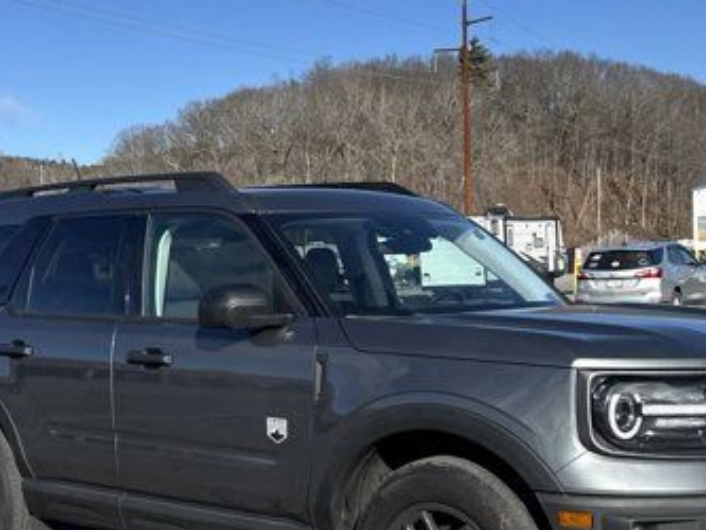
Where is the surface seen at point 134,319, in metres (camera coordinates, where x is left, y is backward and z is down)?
(0.95, -5.30, 0.24)

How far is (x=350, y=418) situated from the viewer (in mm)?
4426

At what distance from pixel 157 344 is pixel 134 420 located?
0.34 meters

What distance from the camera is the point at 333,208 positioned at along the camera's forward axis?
535 centimetres

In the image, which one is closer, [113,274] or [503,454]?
[503,454]

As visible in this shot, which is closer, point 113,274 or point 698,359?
point 698,359

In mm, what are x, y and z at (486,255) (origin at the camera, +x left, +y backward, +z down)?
(-613, -5647, -43)

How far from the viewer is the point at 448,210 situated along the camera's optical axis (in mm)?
6010

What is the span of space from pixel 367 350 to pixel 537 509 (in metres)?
0.84

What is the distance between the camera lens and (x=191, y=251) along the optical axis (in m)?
5.28

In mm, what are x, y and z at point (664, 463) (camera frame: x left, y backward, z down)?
(-994, -3913, 633)

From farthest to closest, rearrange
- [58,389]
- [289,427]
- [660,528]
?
[58,389]
[289,427]
[660,528]

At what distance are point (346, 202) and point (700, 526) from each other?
7.43 feet

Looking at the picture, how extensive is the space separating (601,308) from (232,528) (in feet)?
5.76

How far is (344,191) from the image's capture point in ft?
18.6

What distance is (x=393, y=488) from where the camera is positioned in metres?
4.34

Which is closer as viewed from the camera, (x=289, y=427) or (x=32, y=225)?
(x=289, y=427)

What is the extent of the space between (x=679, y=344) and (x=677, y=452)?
37 cm

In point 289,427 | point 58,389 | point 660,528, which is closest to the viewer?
point 660,528

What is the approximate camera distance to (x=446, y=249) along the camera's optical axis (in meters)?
5.51

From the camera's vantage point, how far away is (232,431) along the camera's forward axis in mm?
4776

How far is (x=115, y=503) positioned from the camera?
5.24m

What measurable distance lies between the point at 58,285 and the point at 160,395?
3.40ft
